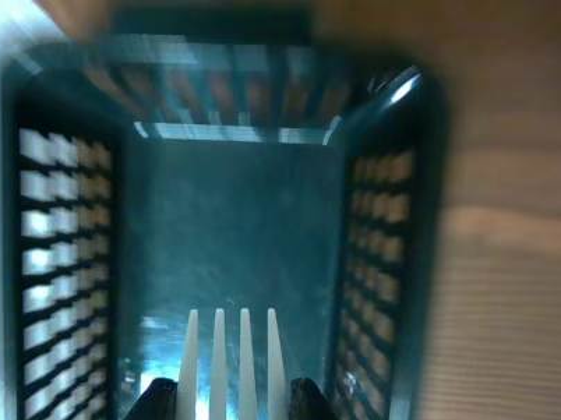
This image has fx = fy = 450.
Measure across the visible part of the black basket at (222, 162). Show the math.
Actual span ≈ 12.2 cm
Edges: (3, 254), (431, 257)
Span in pixels = sqrt((431 - 3)^2 + (257 - 254)^2) = 428 px
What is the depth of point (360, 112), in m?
0.16
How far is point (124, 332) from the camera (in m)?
0.22
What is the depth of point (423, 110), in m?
0.12
